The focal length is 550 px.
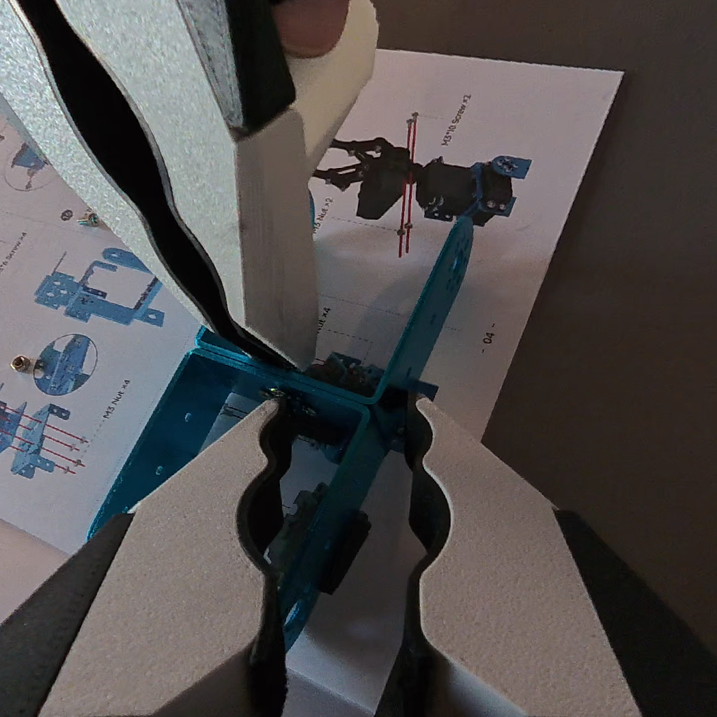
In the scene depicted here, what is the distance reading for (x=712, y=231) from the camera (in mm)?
166

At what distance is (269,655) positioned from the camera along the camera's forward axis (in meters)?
0.07

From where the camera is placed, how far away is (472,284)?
0.571 ft

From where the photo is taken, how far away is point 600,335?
0.16 meters

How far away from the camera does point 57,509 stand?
16.5 centimetres

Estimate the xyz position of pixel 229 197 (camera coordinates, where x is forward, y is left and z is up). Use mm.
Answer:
(102, 23, 27)

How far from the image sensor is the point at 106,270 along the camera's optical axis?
209mm

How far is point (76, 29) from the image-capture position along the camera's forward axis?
0.311ft

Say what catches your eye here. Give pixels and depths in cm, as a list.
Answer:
- dark table (688, 9): 20.6 cm
- blue metal bracket assembly (165, 435): 14.9 cm

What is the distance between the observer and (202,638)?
6.7cm
